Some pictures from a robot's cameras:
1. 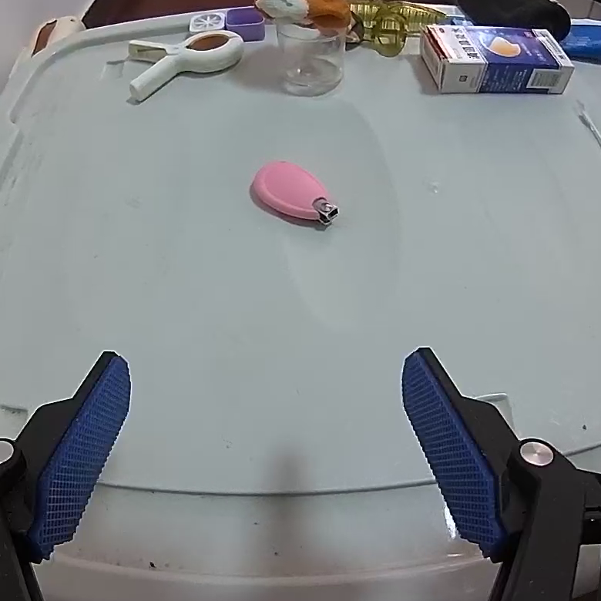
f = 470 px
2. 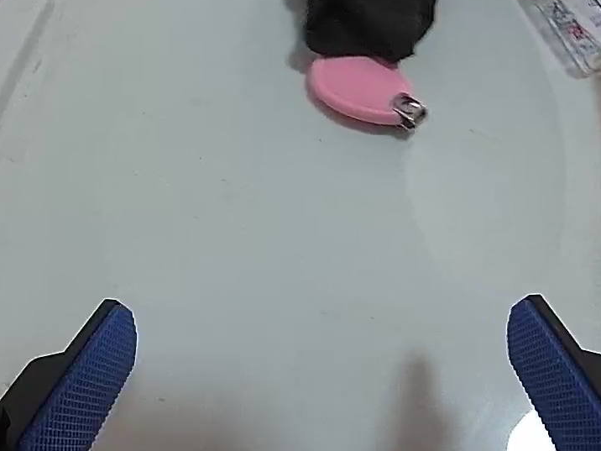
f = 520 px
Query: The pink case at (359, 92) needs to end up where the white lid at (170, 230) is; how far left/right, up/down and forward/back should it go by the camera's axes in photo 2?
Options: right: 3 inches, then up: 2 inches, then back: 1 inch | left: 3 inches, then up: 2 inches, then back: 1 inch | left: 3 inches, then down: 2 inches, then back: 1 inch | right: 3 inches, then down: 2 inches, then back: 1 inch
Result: left: 3 inches, then down: 2 inches, then back: 1 inch
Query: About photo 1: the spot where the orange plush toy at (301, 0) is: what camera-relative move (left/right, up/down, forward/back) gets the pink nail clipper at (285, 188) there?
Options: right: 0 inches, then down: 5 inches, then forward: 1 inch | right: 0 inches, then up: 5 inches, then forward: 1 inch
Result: right: 0 inches, then up: 5 inches, then forward: 1 inch
